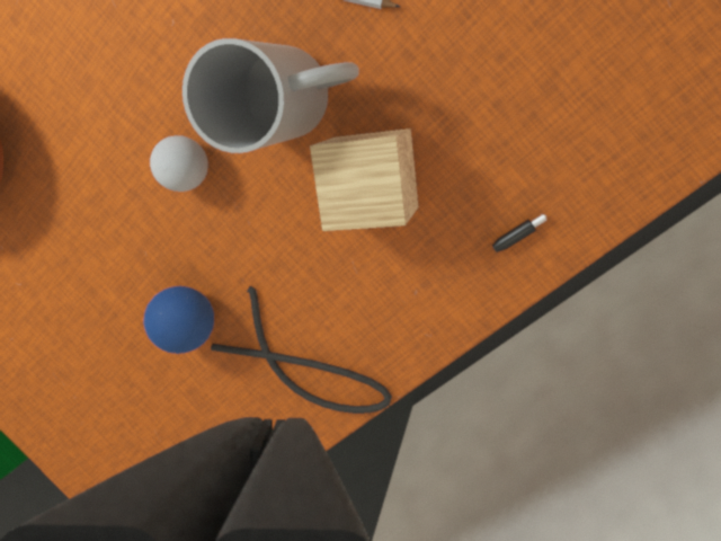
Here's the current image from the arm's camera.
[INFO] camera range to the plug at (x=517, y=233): 0.419 m
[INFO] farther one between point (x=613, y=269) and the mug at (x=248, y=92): point (x=613, y=269)
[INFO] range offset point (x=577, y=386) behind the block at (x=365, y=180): 0.502 m
